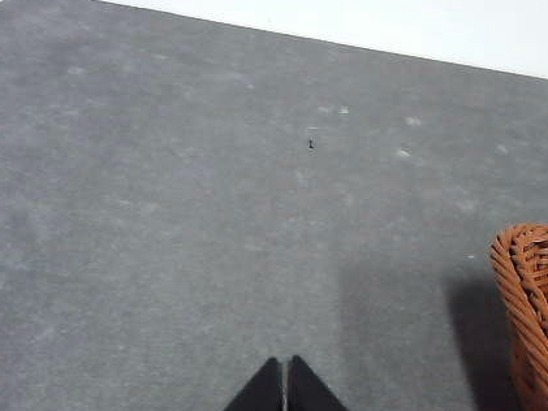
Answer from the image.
point (138, 398)-to-point (169, 60) depth gap = 14 inches
the basket seen at (538, 347) to point (93, 39) straight line = 21 inches
how much farther point (285, 290) is than point (254, 358) = 2 inches
camera depth of the basket seen at (538, 347) = 9 inches
point (93, 39) camera range = 24 inches
d(point (254, 358), point (285, 290)) = 2 inches
Distance (point (169, 60), point (546, 211)) = 15 inches
